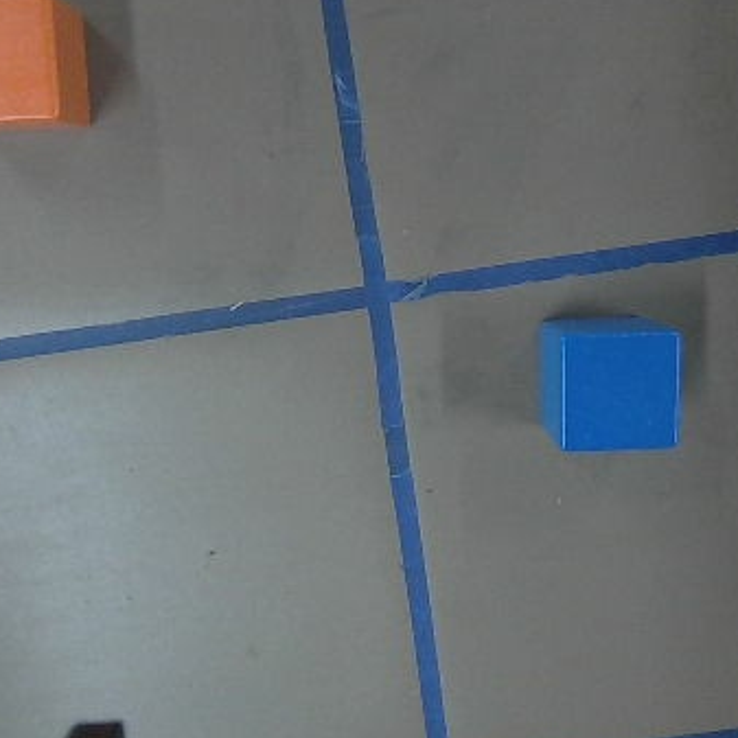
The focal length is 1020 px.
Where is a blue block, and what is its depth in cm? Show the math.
Position in the image: (609, 371)
Edge pixels: (609, 318), (609, 450)
Size in the image = 450 − 318 = 132 px
True size ≈ 5.5 cm
Distance from the camera = focal length × true size ÷ size in the image = 1020 × 5.5 ÷ 132 = 42.5 cm
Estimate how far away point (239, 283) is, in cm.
45.8
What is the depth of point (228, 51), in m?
0.442
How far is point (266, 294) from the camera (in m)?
0.459
